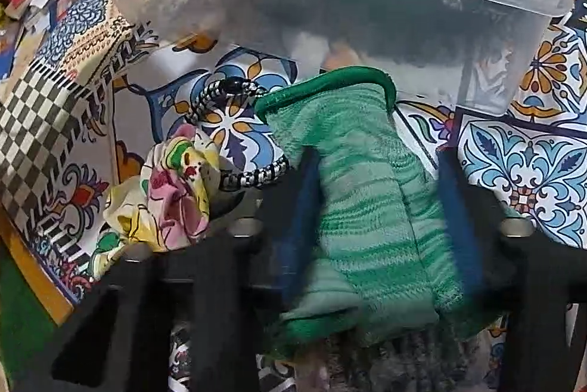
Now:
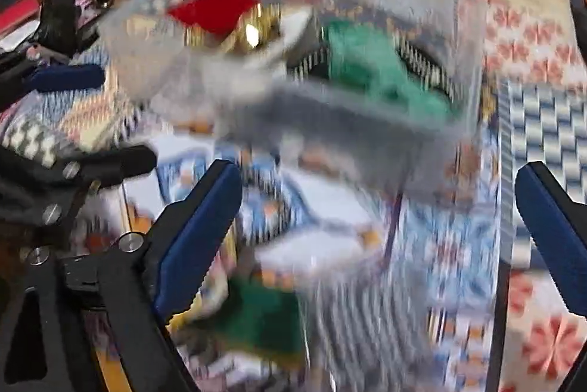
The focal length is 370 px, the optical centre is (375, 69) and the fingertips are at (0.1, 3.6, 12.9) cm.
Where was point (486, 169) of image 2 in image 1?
[574, 71]
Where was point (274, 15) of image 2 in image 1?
out of view
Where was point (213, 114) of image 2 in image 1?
[218, 27]
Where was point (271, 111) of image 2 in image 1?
[282, 6]
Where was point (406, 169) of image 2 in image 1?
[465, 74]
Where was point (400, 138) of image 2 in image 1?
[455, 28]
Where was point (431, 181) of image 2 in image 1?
[501, 91]
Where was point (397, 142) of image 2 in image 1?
[451, 36]
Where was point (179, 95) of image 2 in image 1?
[179, 8]
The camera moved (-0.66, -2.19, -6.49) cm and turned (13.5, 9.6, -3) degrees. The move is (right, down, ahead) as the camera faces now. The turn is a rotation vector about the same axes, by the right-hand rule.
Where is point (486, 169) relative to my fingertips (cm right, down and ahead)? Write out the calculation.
In image 1: (574, 71)
Lens distortion: too large to triangulate
Depth ≈ 24.3 cm
Right of the camera ≈ 7.7 cm
Down from the camera ≈ 7.0 cm
From the fingertips = (right, down, depth) - fingertips = (7.7, 7.0, 24.3) - (0.1, 3.6, 12.9) = (7.6, 3.4, 11.4) cm
Between the fingers? no
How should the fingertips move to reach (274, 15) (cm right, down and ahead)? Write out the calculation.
In image 1: out of view, so can't triangulate
Depth ≈ 26.7 cm
Right of the camera ≈ -7.6 cm
Down from the camera ≈ -4.0 cm
From the fingertips = (right, down, depth) - fingertips = (-7.6, -4.0, 26.7) - (0.1, 3.6, 12.9) = (-7.7, -7.6, 13.8) cm
Between the fingers? no
